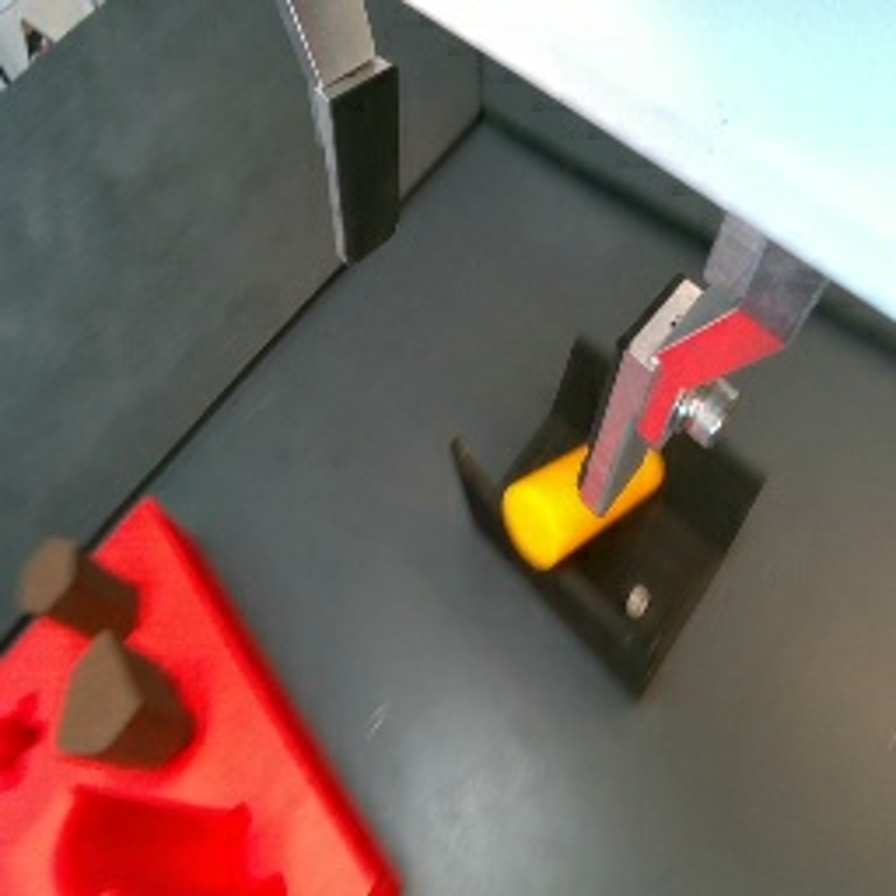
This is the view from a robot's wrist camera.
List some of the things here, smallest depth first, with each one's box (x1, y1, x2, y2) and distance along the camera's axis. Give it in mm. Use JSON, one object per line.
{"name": "brown block", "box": [56, 634, 192, 766], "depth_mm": 239}
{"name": "yellow cylinder", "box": [504, 444, 665, 570], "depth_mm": 247}
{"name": "red plastic tray", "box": [0, 500, 399, 896], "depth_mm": 259}
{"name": "brown block", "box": [18, 539, 136, 637], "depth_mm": 273}
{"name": "black metal bracket", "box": [452, 340, 763, 696], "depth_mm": 300}

